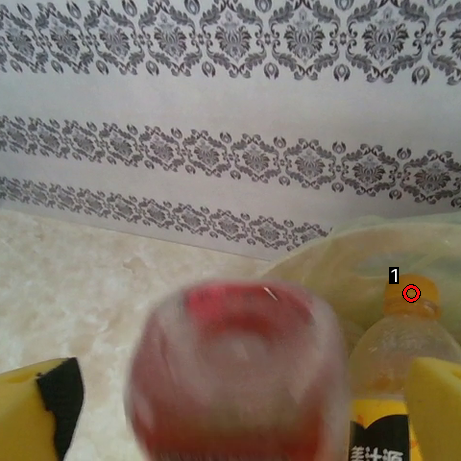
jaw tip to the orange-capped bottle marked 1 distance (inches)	6.3
